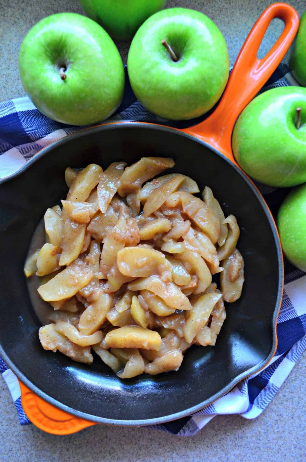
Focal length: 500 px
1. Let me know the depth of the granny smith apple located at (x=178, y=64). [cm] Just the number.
36.1
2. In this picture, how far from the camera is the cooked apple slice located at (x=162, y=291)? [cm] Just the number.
38.8
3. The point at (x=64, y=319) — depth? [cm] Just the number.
41.0
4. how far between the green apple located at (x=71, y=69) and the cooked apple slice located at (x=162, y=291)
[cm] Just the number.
17.6
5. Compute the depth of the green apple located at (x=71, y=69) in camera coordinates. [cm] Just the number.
35.8
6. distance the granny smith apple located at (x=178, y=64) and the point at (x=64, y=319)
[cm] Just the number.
21.7
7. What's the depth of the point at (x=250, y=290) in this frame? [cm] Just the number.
41.5
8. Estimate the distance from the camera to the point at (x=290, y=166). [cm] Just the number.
37.2
